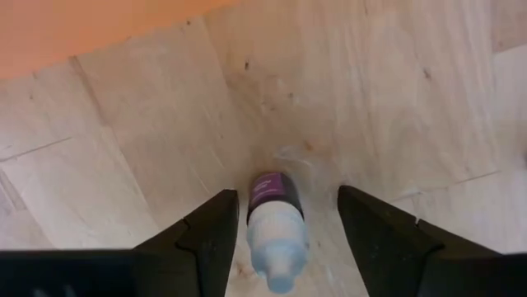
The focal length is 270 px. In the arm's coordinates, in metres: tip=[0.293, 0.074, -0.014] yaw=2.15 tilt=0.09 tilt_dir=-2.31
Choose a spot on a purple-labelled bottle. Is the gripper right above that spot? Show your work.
Purple-labelled bottle: pixel (273, 227)
Spot straight below the gripper: (289, 195)
Gap right in the image ≈ -0.006 m
Gap up in the image ≈ 0.007 m (measured in the arm's xy plane; from this camera angle, the point appears below the landing spot)
Image right, in the arm's axes = (cos(yaw), sin(yaw)) = (cos(2.15), sin(2.15)) = (-0.547, 0.837)
Image up, in the arm's axes = (-sin(yaw), cos(yaw)) = (-0.837, -0.547)
Move = gap right × image right + gap up × image up = -0.006 × (-0.547, 0.837) + 0.007 × (-0.837, -0.547) = (-0.003, -0.009) m
New position = tip + move = (0.293, 0.074) + (-0.003, -0.009) = (0.290, 0.065) m
Distance to move = √((-0.003)² + (-0.009)²) = 0.009 m
Lined up (within 0.02 m)? 0.009 < 0.02, so yes
